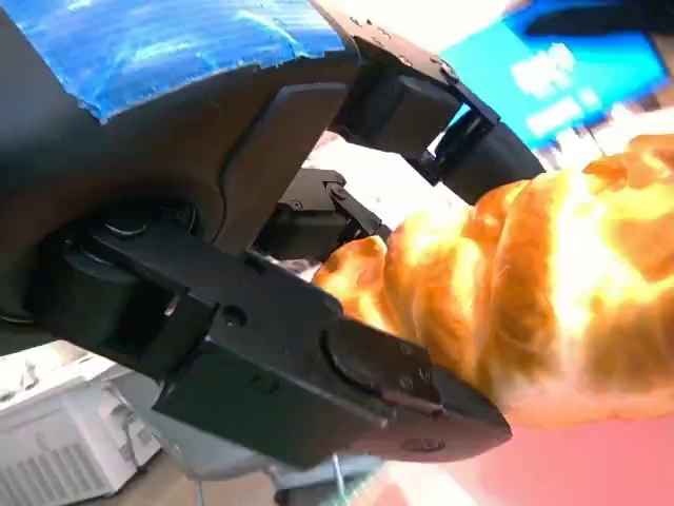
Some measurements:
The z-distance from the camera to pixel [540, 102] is 37.0 in.
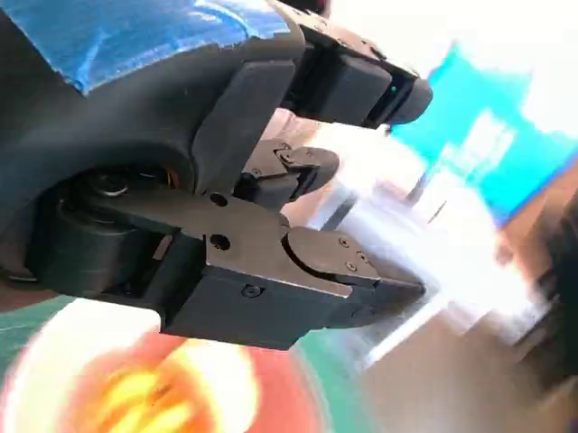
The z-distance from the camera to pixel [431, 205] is 39.4 in.
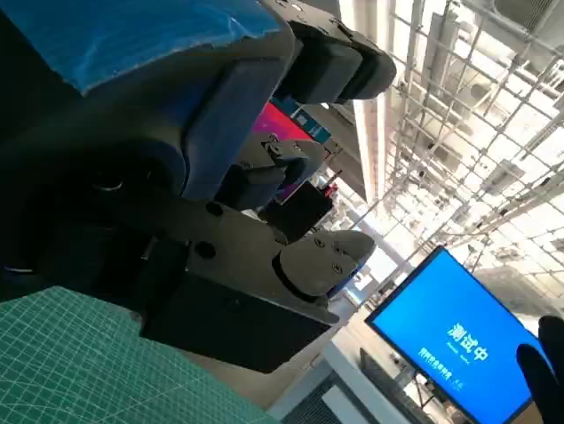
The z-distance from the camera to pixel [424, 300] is 41.5 in.
